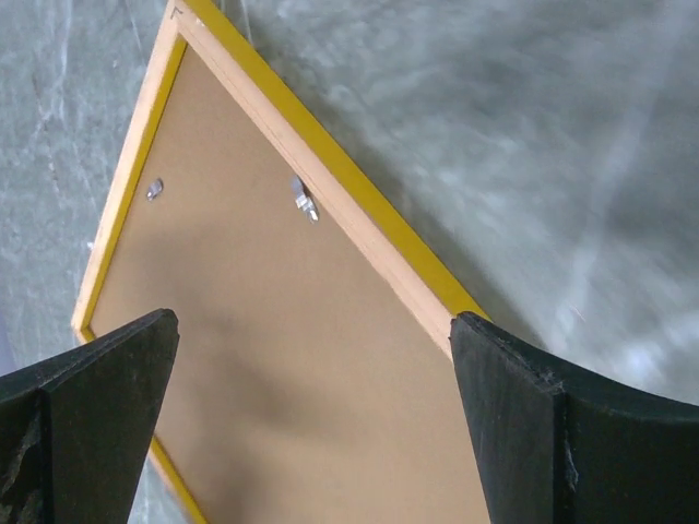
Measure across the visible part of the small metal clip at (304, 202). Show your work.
Actual span ≈ 2.4 cm
Edges: (291, 180), (316, 222)
Apparent span = √((316 - 291)² + (222 - 180)²) = 49 px
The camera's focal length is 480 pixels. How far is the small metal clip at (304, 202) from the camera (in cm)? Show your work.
Distance from the camera = focal length × actual span / apparent span = 480 × 2.4 / 49 = 23.5 cm
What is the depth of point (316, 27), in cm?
21.7
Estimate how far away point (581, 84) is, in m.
0.158
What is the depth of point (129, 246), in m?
0.370
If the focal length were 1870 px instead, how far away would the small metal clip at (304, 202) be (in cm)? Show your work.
Distance from the camera = focal length × actual span / apparent span = 1870 × 2.4 / 49 = 91.6 cm
